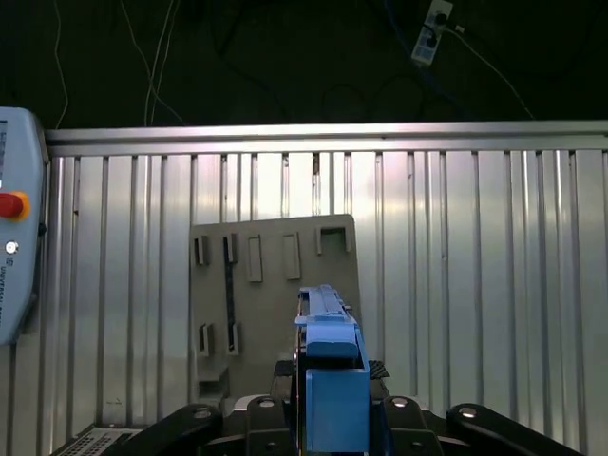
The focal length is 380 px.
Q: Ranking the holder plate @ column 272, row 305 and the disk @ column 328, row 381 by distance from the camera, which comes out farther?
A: The holder plate.
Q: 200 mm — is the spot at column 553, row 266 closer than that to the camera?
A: No.
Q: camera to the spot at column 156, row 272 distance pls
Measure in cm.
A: 48.3 cm.
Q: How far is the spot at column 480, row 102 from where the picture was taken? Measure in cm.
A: 129.3 cm.
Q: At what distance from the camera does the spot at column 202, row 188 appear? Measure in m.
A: 0.487 m.
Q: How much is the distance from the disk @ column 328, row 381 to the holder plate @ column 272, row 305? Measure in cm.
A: 34.5 cm.
